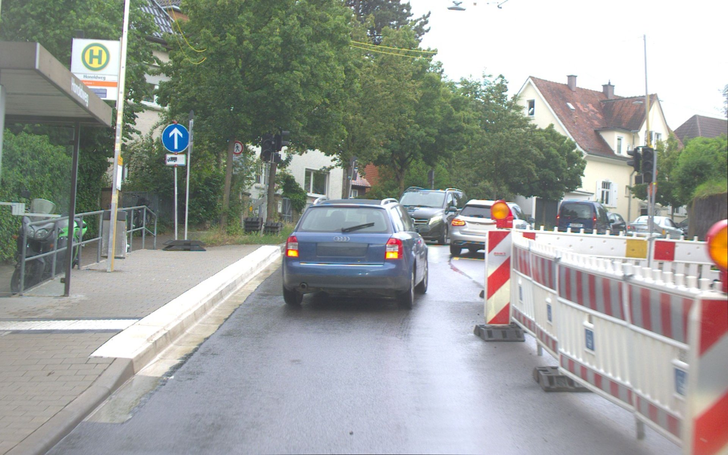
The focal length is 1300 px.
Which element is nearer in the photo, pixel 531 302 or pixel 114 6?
pixel 531 302

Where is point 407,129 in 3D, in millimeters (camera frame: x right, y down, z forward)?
(1774, -3618, 50397)

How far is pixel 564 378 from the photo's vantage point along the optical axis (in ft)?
34.3

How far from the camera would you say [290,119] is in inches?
1307

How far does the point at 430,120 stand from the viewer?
2139 inches

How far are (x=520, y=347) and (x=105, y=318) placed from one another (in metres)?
4.34

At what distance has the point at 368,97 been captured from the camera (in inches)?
1633

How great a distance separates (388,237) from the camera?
16201 millimetres

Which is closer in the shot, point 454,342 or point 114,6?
point 454,342

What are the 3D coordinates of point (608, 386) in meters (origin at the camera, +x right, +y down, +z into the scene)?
(1.73, 1.13, 9.08)

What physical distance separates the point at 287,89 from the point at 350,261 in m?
15.7

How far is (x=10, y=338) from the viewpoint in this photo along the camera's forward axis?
38.7 ft

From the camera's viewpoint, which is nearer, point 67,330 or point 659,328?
point 659,328

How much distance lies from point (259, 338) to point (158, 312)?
120 cm

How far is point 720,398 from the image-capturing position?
205 inches

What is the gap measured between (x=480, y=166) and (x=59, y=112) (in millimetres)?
53330

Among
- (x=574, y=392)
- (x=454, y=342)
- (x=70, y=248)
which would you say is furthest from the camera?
(x=70, y=248)

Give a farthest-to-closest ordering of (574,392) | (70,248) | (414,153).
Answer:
(414,153)
(70,248)
(574,392)

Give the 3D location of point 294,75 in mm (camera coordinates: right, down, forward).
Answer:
(-1637, -3586, 31758)

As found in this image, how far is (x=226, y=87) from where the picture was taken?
32.1m

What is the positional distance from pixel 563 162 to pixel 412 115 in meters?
20.4

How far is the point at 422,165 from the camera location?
59.4m

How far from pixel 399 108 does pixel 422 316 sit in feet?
111
